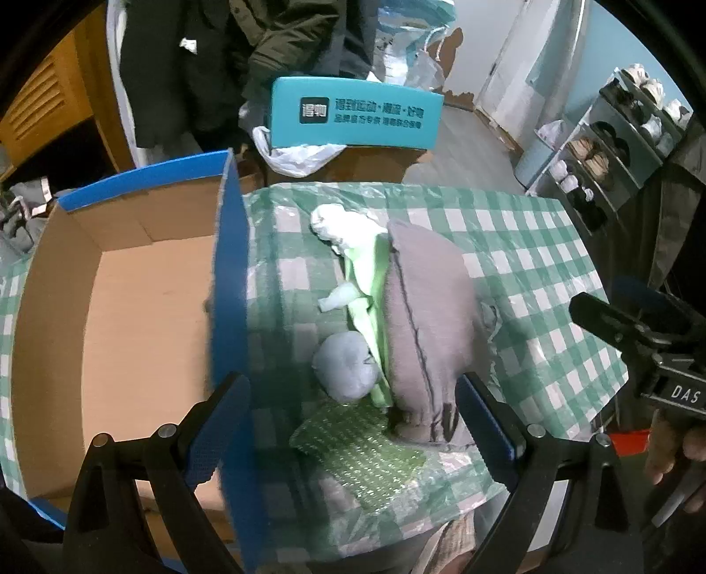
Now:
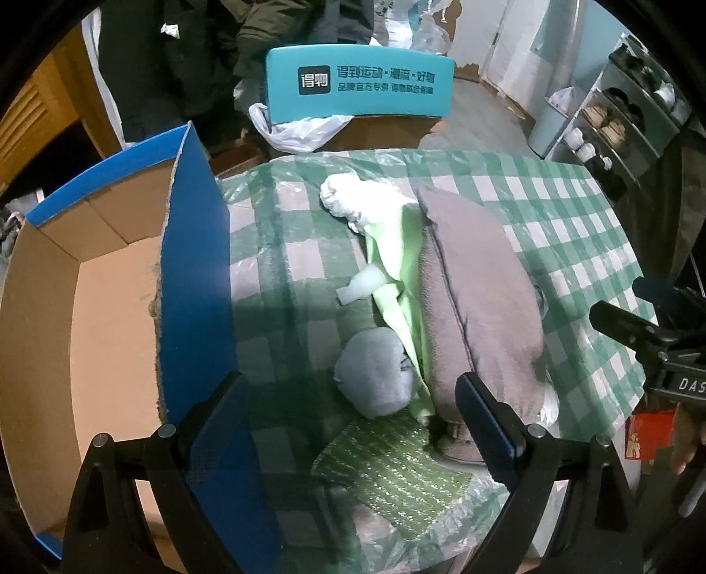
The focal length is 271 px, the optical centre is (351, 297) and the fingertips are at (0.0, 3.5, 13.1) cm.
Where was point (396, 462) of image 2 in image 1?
[359, 441]
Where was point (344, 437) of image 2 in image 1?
[318, 416]
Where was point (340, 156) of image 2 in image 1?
[330, 187]
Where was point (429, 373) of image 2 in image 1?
[388, 369]
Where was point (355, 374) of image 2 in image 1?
[329, 367]
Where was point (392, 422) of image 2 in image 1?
[357, 408]
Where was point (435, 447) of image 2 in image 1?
[392, 431]
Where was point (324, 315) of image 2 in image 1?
[307, 320]
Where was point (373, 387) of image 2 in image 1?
[342, 375]
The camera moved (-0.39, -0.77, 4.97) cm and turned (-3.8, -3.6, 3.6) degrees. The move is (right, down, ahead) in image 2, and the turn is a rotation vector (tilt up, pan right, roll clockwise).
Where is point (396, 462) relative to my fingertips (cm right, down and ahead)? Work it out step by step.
Match in image 1: (359, 441)
Lens distortion: too large to triangulate
Depth by eye ≈ 15.5 cm
Right of the camera ≈ 3.0 cm
Down from the camera ≈ 11.0 cm
Offset = (right, down, depth) − fingertips = (3.0, 11.0, 15.5) − (0.0, 3.5, 13.1) = (3.0, 7.5, 2.4) cm
Between the fingers? no
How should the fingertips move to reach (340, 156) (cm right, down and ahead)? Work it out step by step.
Match in image 1: (330, 187)
Lens distortion: too large to triangulate
Depth by eye ≈ 25.8 cm
Right of the camera ≈ -1.1 cm
Down from the camera ≈ -14.9 cm
Offset = (right, down, depth) − fingertips = (-1.1, -14.9, 25.8) − (0.0, 3.5, 13.1) = (-1.1, -18.4, 12.7) cm
Between the fingers? no
